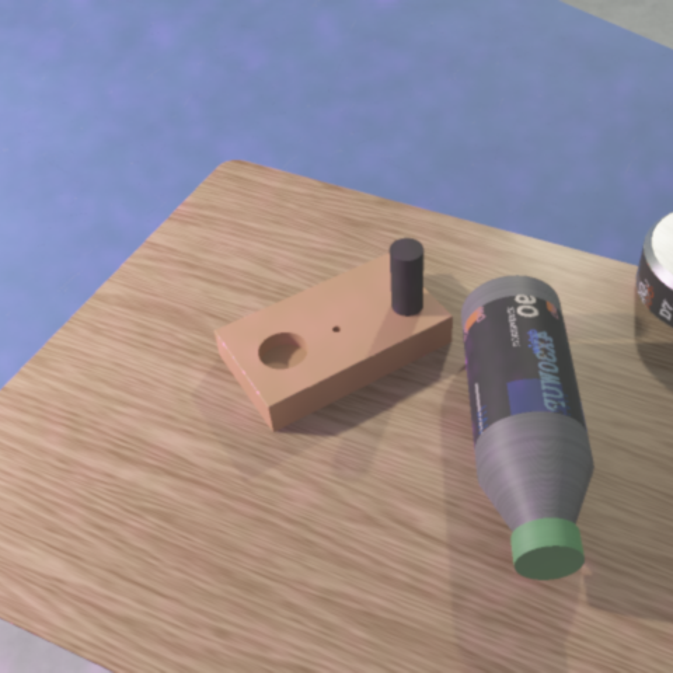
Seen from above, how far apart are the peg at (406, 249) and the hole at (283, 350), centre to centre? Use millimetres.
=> Approx. 74 mm
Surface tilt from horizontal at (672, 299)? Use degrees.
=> Approx. 89°
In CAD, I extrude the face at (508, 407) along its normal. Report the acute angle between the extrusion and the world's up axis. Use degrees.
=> Approx. 27°
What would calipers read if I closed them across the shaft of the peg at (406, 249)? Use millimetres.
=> Approx. 18 mm
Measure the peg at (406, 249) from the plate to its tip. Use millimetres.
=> Approx. 41 mm
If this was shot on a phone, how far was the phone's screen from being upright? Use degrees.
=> Approx. 47°
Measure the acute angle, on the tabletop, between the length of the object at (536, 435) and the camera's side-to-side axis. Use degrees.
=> Approx. 88°
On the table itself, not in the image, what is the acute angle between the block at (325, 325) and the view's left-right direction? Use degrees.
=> Approx. 30°
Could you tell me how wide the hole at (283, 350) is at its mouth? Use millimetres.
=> Approx. 26 mm
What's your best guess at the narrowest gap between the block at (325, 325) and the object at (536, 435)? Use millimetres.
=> Approx. 6 mm
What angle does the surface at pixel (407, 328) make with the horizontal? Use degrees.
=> Approx. 1°
